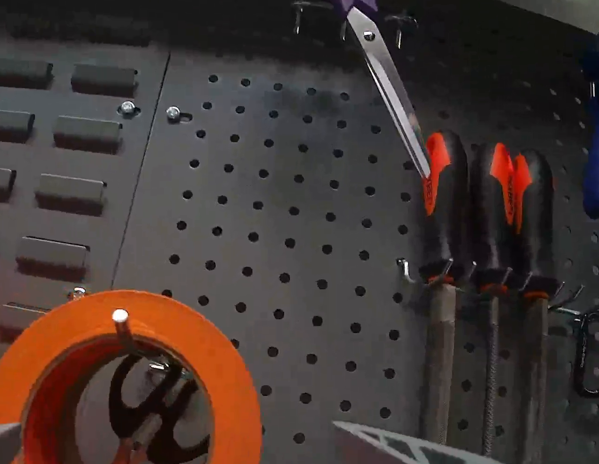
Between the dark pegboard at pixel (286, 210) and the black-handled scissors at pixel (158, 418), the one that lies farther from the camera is the dark pegboard.
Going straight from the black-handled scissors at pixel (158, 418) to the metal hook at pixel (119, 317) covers 9.2 cm.
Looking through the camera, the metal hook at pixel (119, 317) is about 14.9 cm away.
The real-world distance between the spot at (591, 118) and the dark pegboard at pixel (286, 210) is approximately 28.1 cm.
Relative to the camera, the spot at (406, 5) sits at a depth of 41.9 cm.
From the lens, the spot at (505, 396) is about 30.4 cm away.
